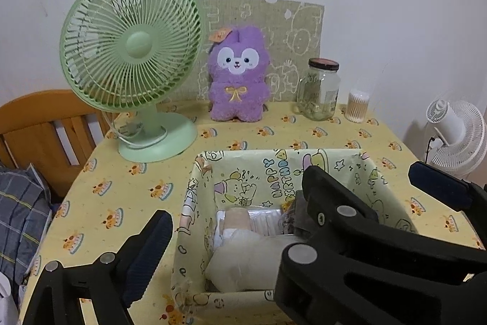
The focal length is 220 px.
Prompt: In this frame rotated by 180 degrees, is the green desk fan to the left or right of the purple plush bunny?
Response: right

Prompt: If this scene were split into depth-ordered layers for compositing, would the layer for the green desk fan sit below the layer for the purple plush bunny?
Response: no

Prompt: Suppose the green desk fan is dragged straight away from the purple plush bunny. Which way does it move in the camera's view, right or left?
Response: left

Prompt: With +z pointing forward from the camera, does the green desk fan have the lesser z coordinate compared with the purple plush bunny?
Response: yes

